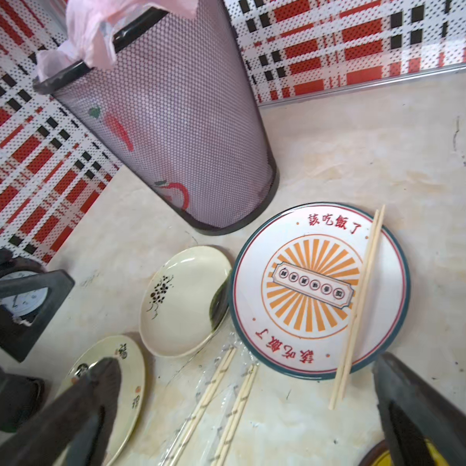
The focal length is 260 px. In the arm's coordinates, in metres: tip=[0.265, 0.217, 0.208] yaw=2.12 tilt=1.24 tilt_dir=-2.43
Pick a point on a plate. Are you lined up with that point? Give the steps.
Plate: at (183, 314)
Where the gripper would land if lowered vertically: (336, 441)
Offset right in the picture ≈ -0.180 m
Offset up in the picture ≈ 0.137 m
Picture right, in the arm's axes = (cos(yaw), sin(yaw)) = (cos(2.12), sin(2.12)) = (-0.522, 0.853)
Picture up, in the arm's axes = (-sin(yaw), cos(yaw)) = (-0.853, -0.522)
Move = offset right × picture right + offset up × picture up = -0.180 × (-0.522, 0.853) + 0.137 × (-0.853, -0.522) = (-0.023, -0.225) m
Target = tip + move = (0.265, 0.217) + (-0.023, -0.225) = (0.242, -0.008) m
Distance to move = √((-0.023)² + (-0.225)²) = 0.226 m
Lined up (within 0.02 m)? 0.226 ≥ 0.02, so no
